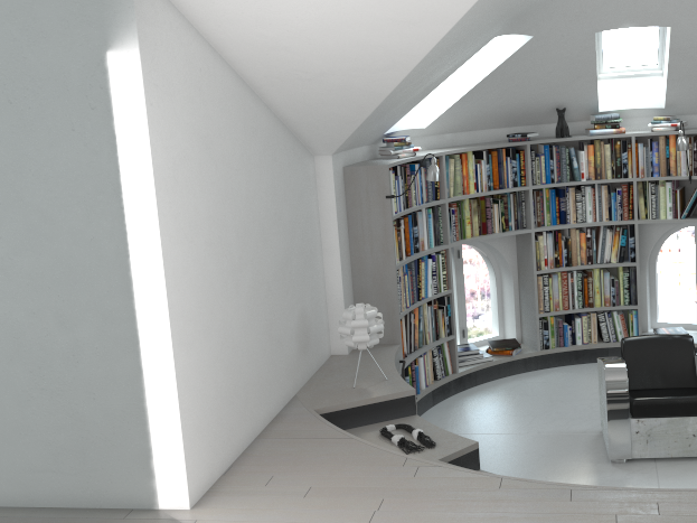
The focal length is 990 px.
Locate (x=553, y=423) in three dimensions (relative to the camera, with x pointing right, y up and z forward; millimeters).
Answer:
(1561, -1236, 7518)

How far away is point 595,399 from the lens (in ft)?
26.1

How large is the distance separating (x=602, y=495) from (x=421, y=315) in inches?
139

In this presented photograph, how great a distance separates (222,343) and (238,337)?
249 millimetres

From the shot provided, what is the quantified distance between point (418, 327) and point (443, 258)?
621 mm

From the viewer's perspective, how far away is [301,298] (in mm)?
6726

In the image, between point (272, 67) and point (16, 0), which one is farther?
point (272, 67)

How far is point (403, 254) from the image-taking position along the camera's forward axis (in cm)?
769

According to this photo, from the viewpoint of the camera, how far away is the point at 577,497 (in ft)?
15.2

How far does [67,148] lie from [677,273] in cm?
2933

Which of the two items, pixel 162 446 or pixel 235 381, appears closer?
pixel 162 446

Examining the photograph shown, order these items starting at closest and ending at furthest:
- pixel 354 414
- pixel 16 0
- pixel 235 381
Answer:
pixel 16 0 < pixel 235 381 < pixel 354 414

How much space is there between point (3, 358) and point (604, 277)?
5.52 metres

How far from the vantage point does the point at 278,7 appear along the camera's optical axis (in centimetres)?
487

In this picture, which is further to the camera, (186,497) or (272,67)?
(272,67)

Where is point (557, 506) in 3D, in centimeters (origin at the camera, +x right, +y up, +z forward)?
(96, -113, 455)

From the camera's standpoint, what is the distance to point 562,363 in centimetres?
889

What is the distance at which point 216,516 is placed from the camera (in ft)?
15.8

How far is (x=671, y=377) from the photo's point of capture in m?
6.92

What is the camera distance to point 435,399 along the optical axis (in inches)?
322

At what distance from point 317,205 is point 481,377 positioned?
2450 millimetres

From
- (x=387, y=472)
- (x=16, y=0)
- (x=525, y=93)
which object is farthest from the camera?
(x=525, y=93)

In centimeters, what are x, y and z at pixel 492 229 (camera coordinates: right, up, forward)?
(126, 28, 859)
